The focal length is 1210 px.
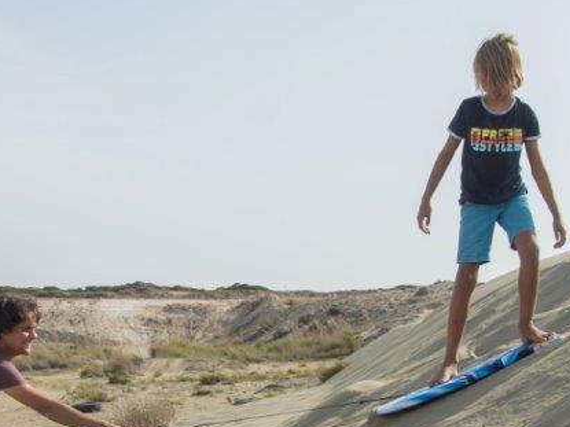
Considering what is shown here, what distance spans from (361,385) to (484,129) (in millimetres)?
3123

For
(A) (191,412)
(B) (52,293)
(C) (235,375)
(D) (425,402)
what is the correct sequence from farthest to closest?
(B) (52,293)
(C) (235,375)
(A) (191,412)
(D) (425,402)

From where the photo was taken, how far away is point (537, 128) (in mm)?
6493

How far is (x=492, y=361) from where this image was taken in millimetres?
6794

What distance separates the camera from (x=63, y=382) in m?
21.3

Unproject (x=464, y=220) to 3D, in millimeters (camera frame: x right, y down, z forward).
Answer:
(986, 40, 6679)

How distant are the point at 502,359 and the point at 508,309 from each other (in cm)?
266

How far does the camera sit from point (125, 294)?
46273 mm

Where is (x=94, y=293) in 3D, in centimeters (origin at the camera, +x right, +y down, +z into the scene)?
(-744, 311, 4693)

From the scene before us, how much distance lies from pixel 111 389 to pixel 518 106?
13.4m

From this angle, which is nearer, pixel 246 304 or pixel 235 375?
pixel 235 375

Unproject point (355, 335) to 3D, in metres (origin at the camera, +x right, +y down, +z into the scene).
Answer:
(1.49, 2.60, 25.69)

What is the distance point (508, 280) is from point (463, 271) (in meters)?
4.54

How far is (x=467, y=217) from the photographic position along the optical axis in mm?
6652

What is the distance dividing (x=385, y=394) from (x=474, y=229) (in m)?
2.01

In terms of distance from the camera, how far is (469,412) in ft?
20.2

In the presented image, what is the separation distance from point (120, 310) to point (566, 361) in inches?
1344

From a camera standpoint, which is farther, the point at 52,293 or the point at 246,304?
the point at 52,293

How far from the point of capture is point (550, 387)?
608 centimetres

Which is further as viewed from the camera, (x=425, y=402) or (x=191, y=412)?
(x=191, y=412)

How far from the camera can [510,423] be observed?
18.9ft

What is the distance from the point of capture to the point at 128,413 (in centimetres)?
1032

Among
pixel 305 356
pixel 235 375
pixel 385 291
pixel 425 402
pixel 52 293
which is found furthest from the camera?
pixel 52 293
